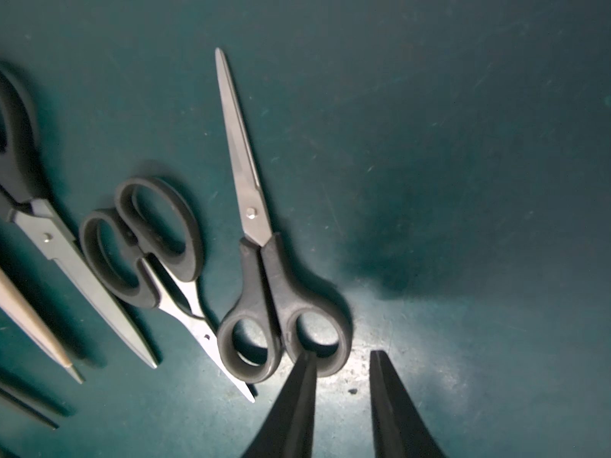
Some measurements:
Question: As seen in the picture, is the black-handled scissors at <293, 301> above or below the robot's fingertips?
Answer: Above.

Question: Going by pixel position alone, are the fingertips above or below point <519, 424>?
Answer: Above.

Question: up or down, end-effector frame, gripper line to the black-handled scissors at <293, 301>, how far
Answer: 5mm up.

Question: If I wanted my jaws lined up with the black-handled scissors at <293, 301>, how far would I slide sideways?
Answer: 18mm left.

